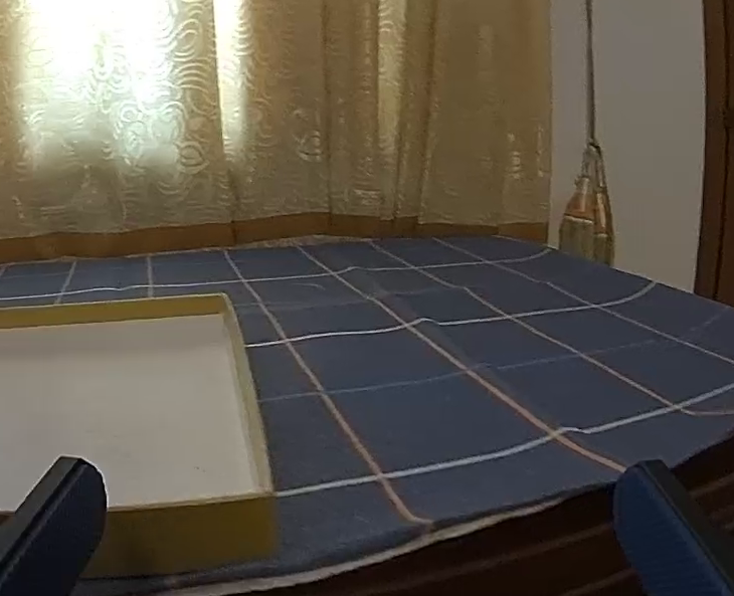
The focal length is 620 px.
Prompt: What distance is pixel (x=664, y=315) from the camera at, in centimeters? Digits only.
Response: 46.9

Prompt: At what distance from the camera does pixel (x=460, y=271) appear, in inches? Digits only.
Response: 24.4

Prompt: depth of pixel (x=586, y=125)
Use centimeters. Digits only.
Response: 85.1

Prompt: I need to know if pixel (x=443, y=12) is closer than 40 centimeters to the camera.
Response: No.

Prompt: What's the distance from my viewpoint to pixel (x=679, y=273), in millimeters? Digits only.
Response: 979

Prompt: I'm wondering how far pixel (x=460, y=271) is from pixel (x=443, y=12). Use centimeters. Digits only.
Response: 32.9

